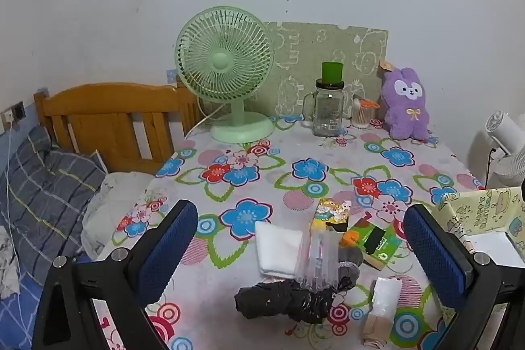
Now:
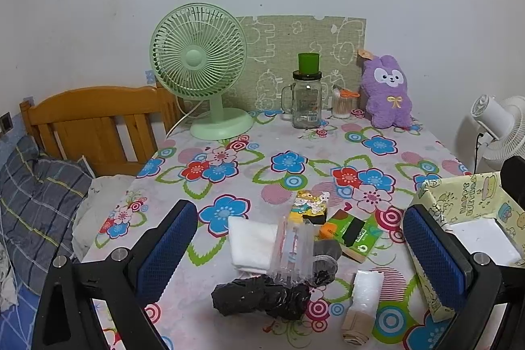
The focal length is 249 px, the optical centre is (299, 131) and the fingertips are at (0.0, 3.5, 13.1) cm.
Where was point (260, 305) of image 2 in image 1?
[286, 309]
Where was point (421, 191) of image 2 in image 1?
[441, 203]
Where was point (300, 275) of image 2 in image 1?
[326, 280]
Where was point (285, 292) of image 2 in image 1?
[309, 296]
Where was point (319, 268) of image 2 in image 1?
[343, 274]
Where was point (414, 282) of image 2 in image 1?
[429, 290]
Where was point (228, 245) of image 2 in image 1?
[254, 249]
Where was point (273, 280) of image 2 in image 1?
[299, 285]
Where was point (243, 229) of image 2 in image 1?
[271, 234]
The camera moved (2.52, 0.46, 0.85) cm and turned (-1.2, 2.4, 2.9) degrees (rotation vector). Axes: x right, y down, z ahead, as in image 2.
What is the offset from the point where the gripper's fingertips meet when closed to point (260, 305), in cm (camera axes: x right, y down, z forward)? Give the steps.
Match in image 1: (286, 309)
Lens distortion: too large to triangulate
Depth ≈ 20.0 cm
Right of the camera ≈ -3.9 cm
Down from the camera ≈ 17.2 cm
Offset = (right, down, depth) − fingertips = (-3.9, 17.2, 20.0) − (0.0, 3.5, 13.1) = (-3.9, 13.7, 6.9) cm
Would closing now pinch that exact spot? no
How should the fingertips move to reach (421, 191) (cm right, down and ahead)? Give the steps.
Match in image 1: (441, 203)
Lens distortion: too large to triangulate
Depth ≈ 26.7 cm
Right of the camera ≈ 14.7 cm
Down from the camera ≈ 7.2 cm
Offset = (right, down, depth) − fingertips = (14.7, 7.2, 26.7) − (0.0, 3.5, 13.1) = (14.7, 3.7, 13.6) cm
Would closing now pinch that exact spot? no
